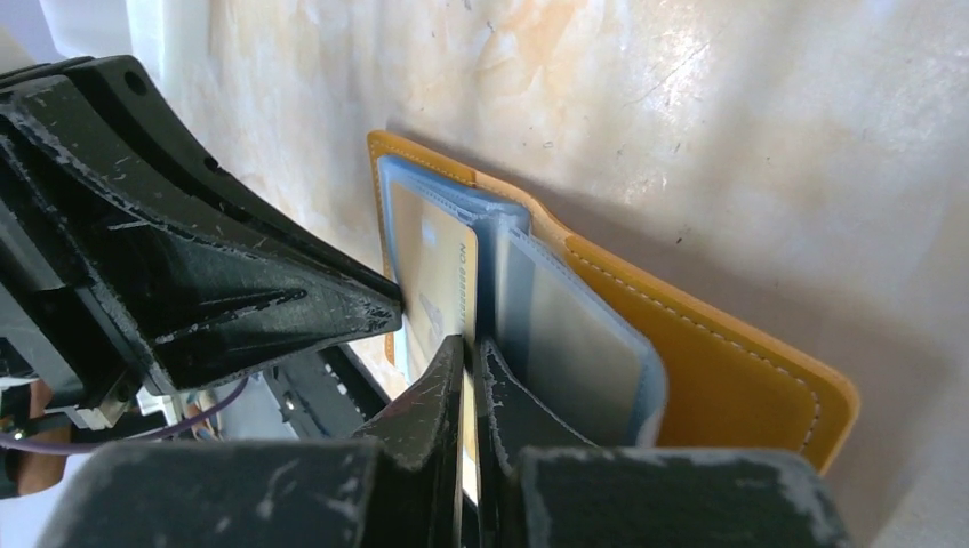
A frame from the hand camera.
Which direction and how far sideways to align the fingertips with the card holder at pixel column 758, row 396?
5.6 centimeters right.

